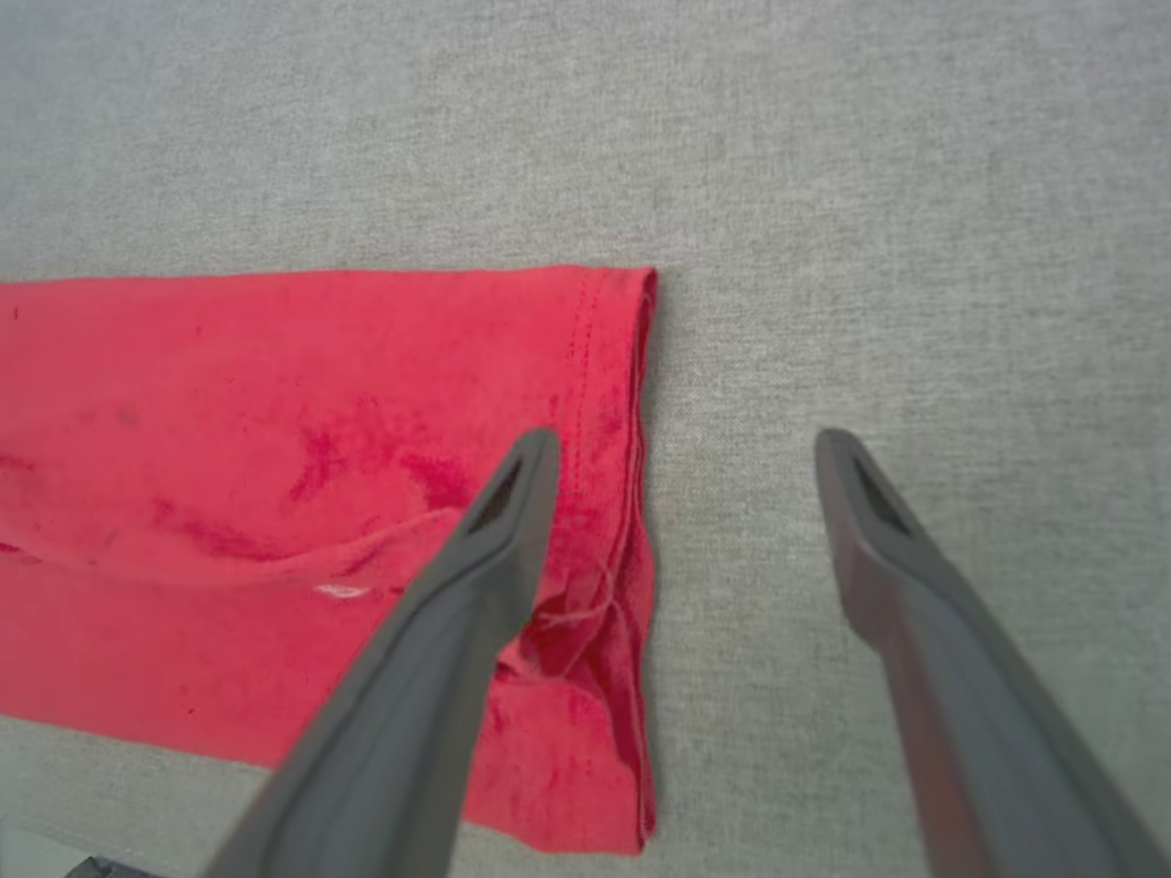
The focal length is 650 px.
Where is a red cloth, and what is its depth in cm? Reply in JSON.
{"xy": [171, 462], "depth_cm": 19.8}
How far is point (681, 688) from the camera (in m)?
0.156
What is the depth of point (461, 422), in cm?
17.4
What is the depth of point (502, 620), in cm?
8.2
